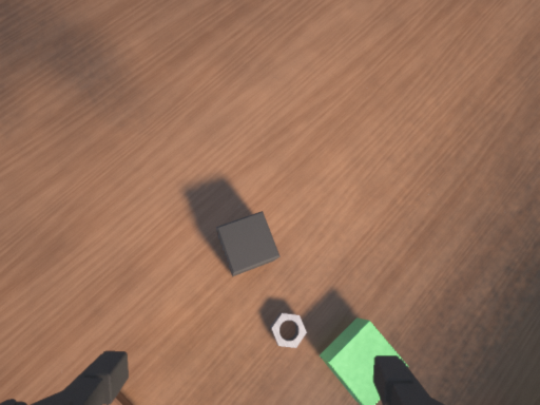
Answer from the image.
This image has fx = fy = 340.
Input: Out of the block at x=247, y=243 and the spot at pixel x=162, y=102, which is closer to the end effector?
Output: Closer one's the block at x=247, y=243.
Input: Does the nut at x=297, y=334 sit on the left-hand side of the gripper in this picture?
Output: No.
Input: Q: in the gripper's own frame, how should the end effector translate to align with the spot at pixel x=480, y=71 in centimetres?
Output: Move 24.8 cm right and 17.9 cm up.
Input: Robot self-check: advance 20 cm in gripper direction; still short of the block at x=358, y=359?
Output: No.
